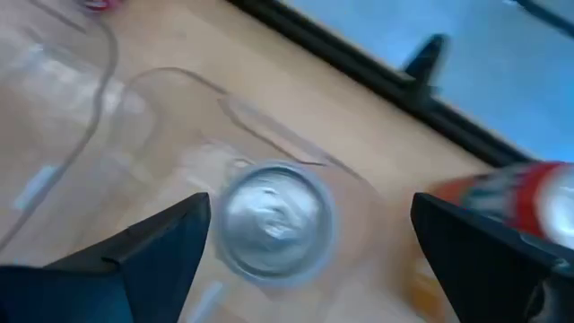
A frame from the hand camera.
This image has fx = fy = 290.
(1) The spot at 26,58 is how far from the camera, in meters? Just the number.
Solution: 0.280
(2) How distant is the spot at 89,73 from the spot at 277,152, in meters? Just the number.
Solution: 0.199
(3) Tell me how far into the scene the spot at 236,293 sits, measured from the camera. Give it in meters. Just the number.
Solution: 0.259
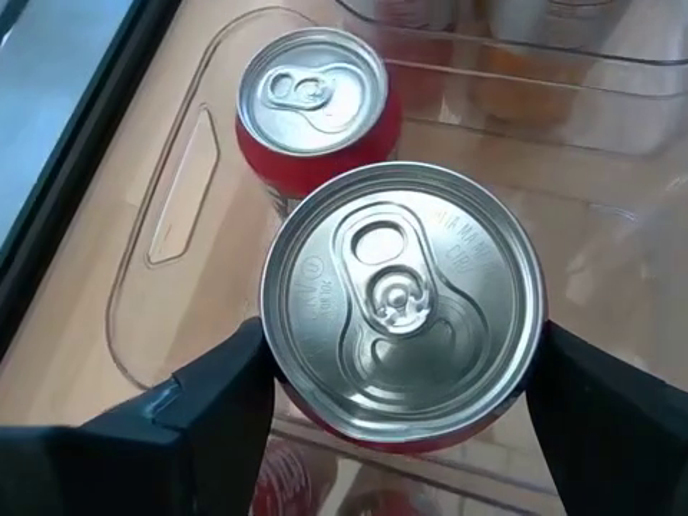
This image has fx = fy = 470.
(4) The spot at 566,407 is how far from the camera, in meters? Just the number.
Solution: 0.082
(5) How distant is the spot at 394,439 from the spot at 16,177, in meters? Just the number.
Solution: 1.628
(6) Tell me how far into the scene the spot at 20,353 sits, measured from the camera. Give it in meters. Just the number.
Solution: 0.275
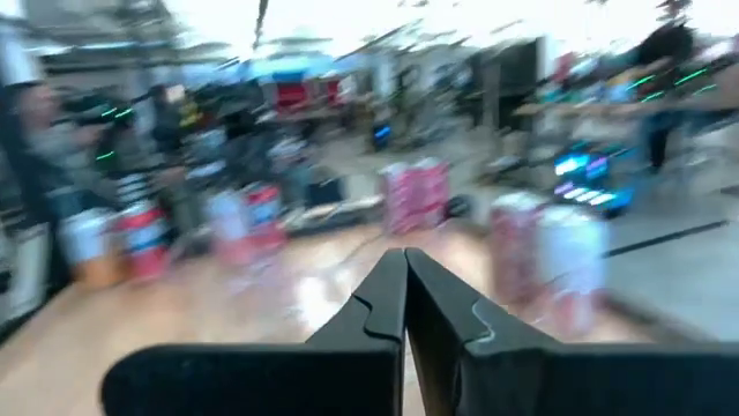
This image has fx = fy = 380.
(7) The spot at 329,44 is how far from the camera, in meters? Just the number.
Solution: 3.881
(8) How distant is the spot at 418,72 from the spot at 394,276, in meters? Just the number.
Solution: 4.246
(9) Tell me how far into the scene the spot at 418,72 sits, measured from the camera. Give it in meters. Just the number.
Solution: 4.030
